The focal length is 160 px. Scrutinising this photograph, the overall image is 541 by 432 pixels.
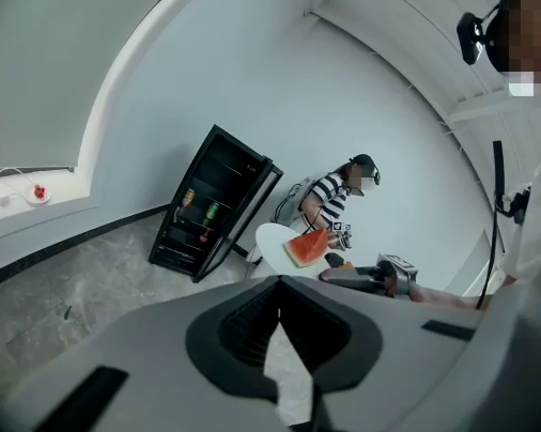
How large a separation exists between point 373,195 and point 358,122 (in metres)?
0.788

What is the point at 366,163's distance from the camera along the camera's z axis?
1.039 meters

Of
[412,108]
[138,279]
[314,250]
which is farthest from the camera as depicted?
[412,108]

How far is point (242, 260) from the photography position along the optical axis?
180.3cm

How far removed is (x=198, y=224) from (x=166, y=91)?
0.895m

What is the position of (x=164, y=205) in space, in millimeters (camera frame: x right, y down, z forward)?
(-1111, -87, 1531)

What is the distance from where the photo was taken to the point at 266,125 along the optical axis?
141.0 cm

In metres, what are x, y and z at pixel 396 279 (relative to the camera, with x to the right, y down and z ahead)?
(0.196, 0.106, 0.209)

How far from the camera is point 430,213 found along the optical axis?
151.8cm

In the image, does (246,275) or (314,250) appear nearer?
(314,250)

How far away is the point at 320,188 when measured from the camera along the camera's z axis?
103.6 centimetres

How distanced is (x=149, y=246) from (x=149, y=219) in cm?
33.0

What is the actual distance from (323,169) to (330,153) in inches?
7.09

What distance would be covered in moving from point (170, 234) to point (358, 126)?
1946 mm

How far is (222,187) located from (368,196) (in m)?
1.440

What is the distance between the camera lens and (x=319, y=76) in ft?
4.060

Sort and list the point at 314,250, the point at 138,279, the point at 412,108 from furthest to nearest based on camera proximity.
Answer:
the point at 412,108, the point at 138,279, the point at 314,250

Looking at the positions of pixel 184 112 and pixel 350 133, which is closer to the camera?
pixel 184 112

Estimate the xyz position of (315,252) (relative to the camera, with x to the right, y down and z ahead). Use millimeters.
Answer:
(77, 64, 269)

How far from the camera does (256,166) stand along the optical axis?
0.997 metres

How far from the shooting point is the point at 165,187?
4.455 ft

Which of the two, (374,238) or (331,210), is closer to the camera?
(331,210)

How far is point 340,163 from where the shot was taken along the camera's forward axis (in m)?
1.473
